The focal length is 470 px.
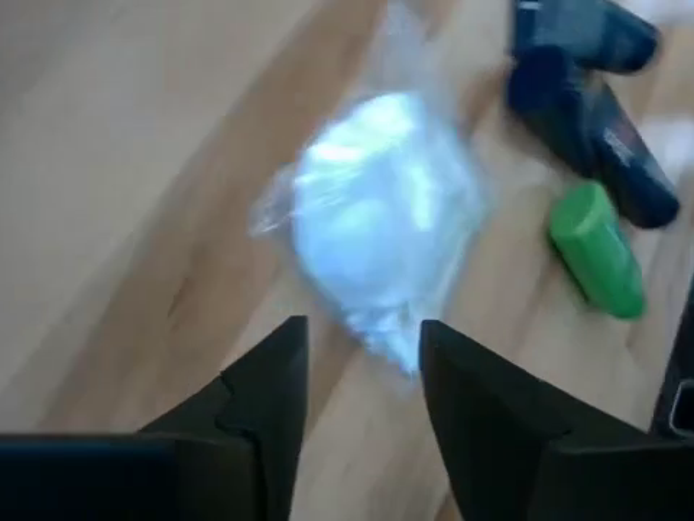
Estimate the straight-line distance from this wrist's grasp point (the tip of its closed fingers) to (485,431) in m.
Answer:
0.042

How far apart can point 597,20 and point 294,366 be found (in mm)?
254

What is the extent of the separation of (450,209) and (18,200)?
0.132m

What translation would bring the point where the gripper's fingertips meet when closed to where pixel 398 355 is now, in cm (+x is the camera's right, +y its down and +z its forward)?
(1.4, 1.4, 5.7)

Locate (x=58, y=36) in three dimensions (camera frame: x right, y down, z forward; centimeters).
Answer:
(-6.9, -5.4, 10.8)

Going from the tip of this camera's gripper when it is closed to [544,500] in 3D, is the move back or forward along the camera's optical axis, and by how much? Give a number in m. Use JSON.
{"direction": "back", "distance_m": 0.052}

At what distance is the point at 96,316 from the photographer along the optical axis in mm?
116

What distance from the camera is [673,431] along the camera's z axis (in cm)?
38.7

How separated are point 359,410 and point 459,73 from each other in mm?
151

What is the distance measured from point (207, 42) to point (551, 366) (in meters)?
0.253

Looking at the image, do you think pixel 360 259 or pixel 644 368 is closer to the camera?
pixel 360 259

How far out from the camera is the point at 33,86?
10.5 centimetres

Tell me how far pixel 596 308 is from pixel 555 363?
62 mm

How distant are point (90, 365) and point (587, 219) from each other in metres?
0.235

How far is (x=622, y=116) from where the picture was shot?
28.7 cm

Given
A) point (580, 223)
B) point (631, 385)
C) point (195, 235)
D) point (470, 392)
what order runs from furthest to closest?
point (631, 385)
point (580, 223)
point (195, 235)
point (470, 392)

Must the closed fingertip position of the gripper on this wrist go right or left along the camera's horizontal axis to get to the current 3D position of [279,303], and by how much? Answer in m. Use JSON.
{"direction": "left", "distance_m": 0.026}

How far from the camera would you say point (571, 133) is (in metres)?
0.236

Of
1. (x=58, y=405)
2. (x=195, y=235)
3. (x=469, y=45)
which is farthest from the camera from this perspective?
(x=469, y=45)

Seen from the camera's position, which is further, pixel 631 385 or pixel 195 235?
pixel 631 385

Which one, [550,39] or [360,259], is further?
[550,39]

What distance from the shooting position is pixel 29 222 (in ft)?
0.347

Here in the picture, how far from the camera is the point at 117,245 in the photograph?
119 mm

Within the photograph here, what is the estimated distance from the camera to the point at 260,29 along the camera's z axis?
145 millimetres

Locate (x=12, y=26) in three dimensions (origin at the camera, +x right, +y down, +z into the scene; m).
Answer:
(-0.076, -0.053, 0.102)

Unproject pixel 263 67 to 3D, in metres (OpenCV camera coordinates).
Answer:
(-0.026, -0.061, 0.146)

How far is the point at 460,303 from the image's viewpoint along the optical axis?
22.0 cm
